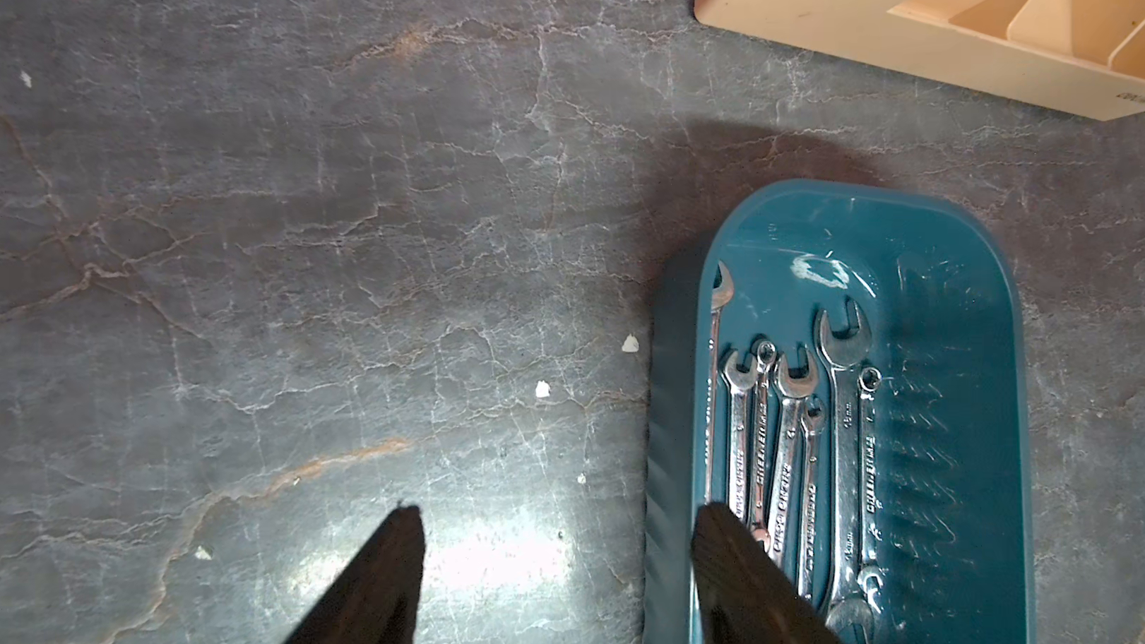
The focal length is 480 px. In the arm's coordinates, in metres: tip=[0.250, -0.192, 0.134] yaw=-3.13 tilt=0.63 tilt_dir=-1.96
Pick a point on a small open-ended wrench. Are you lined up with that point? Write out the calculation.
Small open-ended wrench: at (726, 291)
Spot straight below the gripper: (484, 404)
Error right in the picture ≈ 0.124 m
Error up in the picture ≈ 0.048 m
Picture right, in the arm's axes = (cos(yaw), sin(yaw)) = (cos(-3.13), sin(-3.13)) = (-1.000, -0.012)
Picture up, in the arm's axes = (-sin(yaw), cos(yaw)) = (0.012, -1.000)
Move = error right * picture right + error up * picture up = 0.124 * (-1.000, -0.012) + 0.048 * (0.012, -1.000) = (-0.123, -0.049) m
New position = tip + move = (0.250, -0.192) + (-0.123, -0.049) = (0.127, -0.241) m
Length of the move = sqrt((-0.123)^2 + (-0.049)^2) = 0.132 m
Lined up (within 0.02 m)? 0.132 >= 0.02, so no
